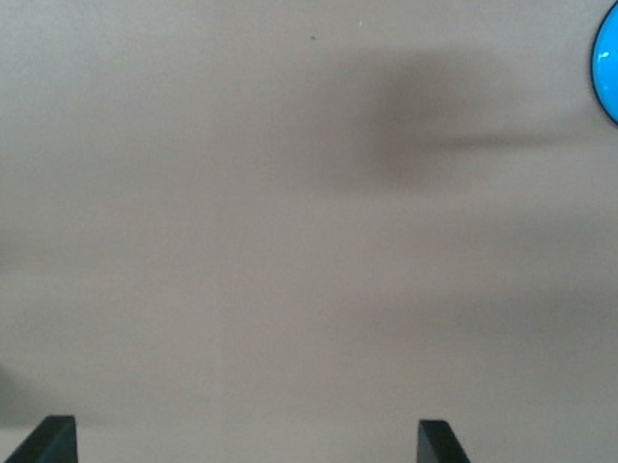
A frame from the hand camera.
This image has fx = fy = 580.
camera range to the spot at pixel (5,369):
56.0 centimeters
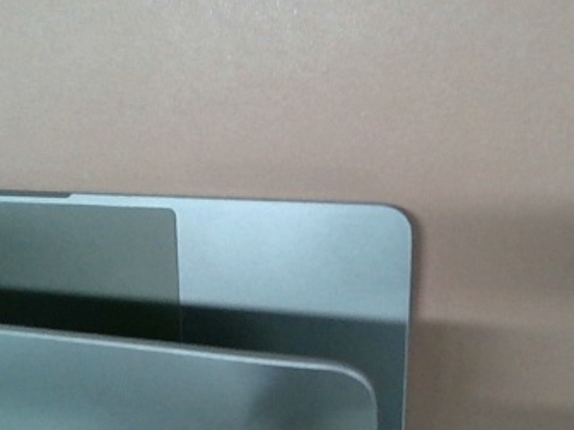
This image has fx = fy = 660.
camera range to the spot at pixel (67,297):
25.8 centimeters
